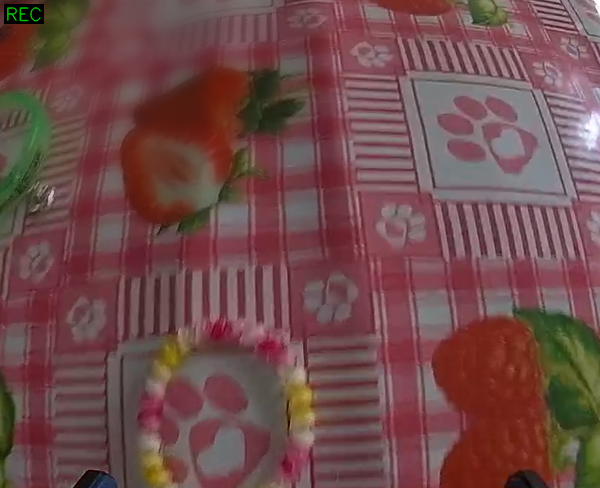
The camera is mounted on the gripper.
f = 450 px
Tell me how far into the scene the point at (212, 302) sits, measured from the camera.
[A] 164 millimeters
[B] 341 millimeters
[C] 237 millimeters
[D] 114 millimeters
[A]
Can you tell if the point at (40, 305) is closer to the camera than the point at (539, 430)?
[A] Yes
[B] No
[B]
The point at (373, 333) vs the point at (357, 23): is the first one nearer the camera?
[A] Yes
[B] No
[A]
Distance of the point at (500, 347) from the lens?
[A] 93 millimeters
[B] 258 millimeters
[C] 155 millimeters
[C]
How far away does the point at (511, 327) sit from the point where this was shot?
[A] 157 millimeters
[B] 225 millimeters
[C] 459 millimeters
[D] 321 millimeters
[A]
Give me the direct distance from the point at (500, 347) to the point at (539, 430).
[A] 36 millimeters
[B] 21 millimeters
[A]
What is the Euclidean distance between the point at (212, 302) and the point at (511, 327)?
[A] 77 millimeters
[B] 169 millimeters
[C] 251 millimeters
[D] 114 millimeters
[D]
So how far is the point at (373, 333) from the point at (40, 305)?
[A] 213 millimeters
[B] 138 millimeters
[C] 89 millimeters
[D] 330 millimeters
[B]
